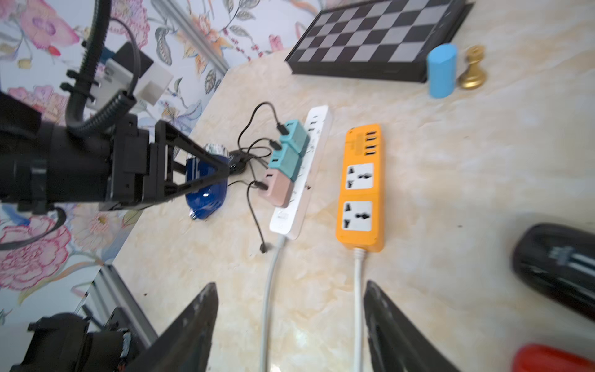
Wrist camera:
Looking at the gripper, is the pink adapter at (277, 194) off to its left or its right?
Left for the pink adapter at (277, 194).
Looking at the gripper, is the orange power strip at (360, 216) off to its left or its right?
Right for the orange power strip at (360, 216).
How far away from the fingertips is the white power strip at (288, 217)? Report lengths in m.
Around 0.212 m to the white power strip at (288, 217).
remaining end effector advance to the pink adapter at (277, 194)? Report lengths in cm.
Estimated 19.0 cm.
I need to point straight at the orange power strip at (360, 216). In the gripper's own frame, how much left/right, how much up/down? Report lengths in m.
The alignment correction needed for the orange power strip at (360, 216) in gripper coordinates is 0.081 m to the right and 0.059 m down.
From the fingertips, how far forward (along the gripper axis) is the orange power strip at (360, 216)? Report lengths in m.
0.140 m.
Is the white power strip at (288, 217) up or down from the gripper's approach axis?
For pointing at the white power strip at (288, 217), the required vertical shift in the gripper frame is down.
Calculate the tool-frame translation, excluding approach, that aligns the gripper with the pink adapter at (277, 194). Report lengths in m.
To center the pink adapter at (277, 194) on the tool axis, the gripper moves 0.020 m to the left and 0.062 m down.
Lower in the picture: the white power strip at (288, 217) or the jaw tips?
The jaw tips are lower in the picture.
